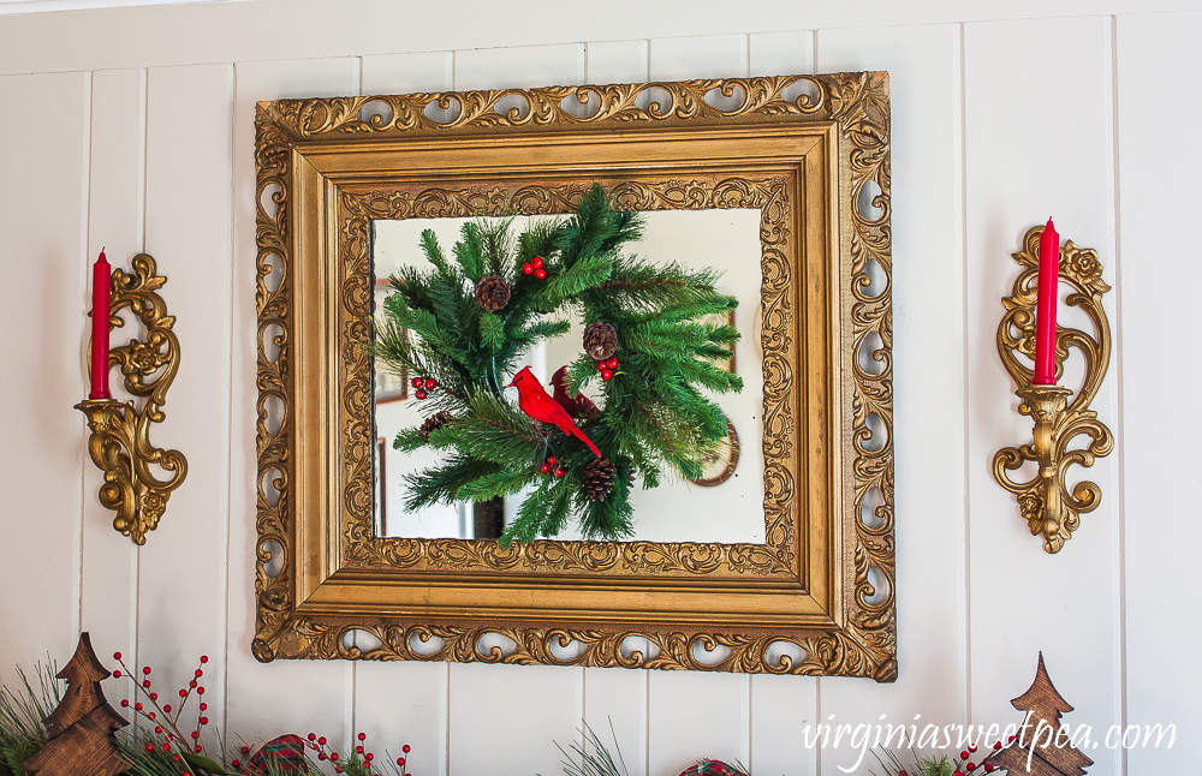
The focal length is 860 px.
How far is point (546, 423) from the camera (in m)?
1.115
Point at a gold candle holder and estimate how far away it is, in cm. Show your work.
Pixel: (1055, 399)
Opposite edges: (1041, 226), (1053, 550)
Size in the image = √((1053 − 1041)² + (550 − 226)²) = 324 px
Real size ≈ 41.5 cm
Depth = focal length × real size ÷ size in the image = 860 × 41.5 ÷ 324 = 110.2 cm
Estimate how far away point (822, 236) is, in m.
1.120
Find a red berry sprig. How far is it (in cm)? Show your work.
Pixel: (165, 710)
Opposite edges: (119, 652), (198, 752)
Size in the image = √((198 − 119)² + (752 − 652)²) = 127 px
Real size ≈ 17.4 cm
Depth = focal length × real size ÷ size in the image = 860 × 17.4 ÷ 127 = 117.8 cm
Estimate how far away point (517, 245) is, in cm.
115.8
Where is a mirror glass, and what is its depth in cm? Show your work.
Pixel: (654, 508)
Opposite edges: (376, 422), (759, 368)
Size in the image = √((759 − 376)² + (422 − 368)²) = 387 px
Real size ≈ 51.5 cm
Depth = focal length × real size ÷ size in the image = 860 × 51.5 ÷ 387 = 114.4 cm
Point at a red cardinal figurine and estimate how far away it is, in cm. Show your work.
Pixel: (546, 406)
Opposite edges: (513, 376), (600, 457)
Size in the image = √((600 − 513)² + (457 − 376)²) = 119 px
Real size ≈ 15.1 cm
Depth = focal length × real size ÷ size in the image = 860 × 15.1 ÷ 119 = 109.1 cm
